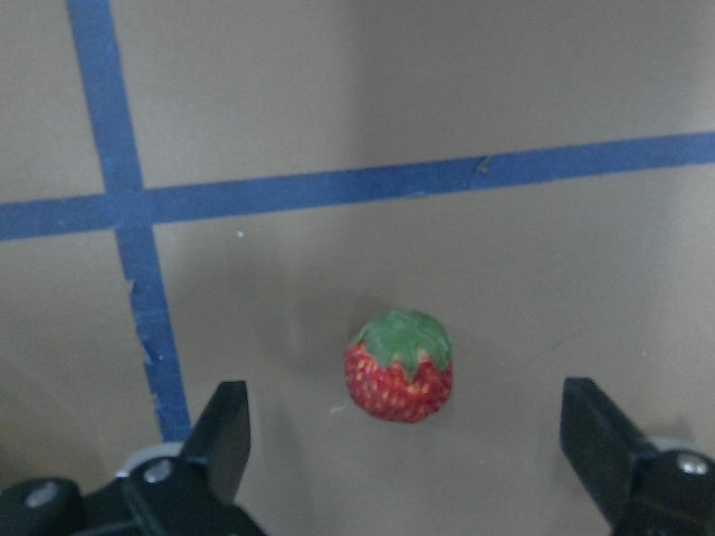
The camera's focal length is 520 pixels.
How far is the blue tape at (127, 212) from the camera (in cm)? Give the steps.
True size: about 1.1 cm
Opposite edges: (107, 223), (148, 215)
Size in pixels = sqrt((148 - 107)^2 + (223 - 215)^2) = 42 px
Depth = focal length * true size / size in pixels = 520 * 1.1 / 42 = 13.6 cm
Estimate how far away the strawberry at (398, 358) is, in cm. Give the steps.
True size: about 3.1 cm
Opposite edges: (398, 309), (398, 420)
Size in pixels = 420 - 309 = 111 px
Depth = focal length * true size / size in pixels = 520 * 3.1 / 111 = 14.5 cm
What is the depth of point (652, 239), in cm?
17.2
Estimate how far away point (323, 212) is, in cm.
14.9
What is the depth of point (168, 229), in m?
0.14
